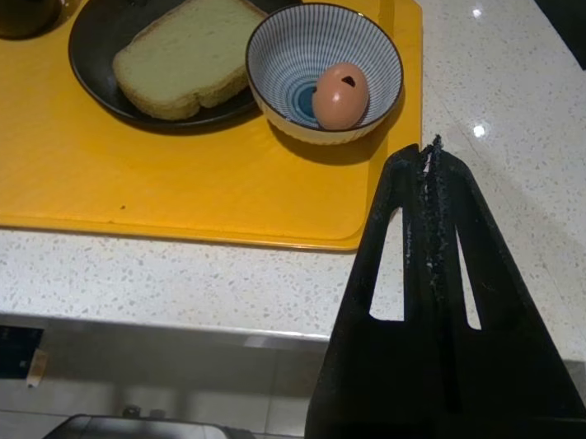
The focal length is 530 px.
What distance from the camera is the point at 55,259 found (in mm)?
370

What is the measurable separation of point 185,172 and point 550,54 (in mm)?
324

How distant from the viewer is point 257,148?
0.407m

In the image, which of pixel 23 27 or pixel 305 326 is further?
pixel 23 27

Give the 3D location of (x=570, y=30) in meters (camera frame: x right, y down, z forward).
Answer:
(0.254, -0.174, 0.448)

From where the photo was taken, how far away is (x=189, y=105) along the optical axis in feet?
1.329

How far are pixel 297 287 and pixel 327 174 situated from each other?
94 mm

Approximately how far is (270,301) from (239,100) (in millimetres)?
166

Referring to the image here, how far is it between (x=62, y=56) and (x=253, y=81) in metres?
0.194

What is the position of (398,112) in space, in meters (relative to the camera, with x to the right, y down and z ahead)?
(0.082, -0.083, 0.404)

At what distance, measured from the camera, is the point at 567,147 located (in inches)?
15.28

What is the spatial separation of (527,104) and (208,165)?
0.260 meters

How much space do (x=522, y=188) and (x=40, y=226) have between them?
33.7 centimetres

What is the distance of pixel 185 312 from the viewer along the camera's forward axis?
341 millimetres

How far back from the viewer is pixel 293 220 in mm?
375

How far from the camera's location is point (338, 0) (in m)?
0.482

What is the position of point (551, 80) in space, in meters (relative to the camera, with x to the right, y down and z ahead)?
(0.219, -0.118, 0.419)

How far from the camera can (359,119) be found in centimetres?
36.8

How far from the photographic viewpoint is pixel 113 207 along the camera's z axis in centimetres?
38.9
